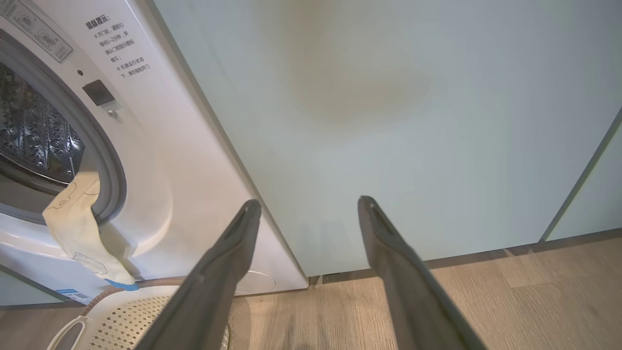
- the spot at pixel x=344, y=255 distance to camera: 407 millimeters
- camera range gap the spot at pixel x=390, y=192 over the spot at pixel x=90, y=67: 92 millimeters
- camera-to-spot at pixel x=107, y=16 distance: 170 millimeters
- line length the spot at pixel x=390, y=192 to the spot at pixel x=537, y=105: 172 millimeters
- the spot at pixel x=537, y=105 depth value: 227 millimeters
- the spot at pixel x=107, y=16 distance from the spot at pixel x=344, y=255: 411 millimeters
- depth reading for the spot at pixel x=302, y=262: 418 millimeters
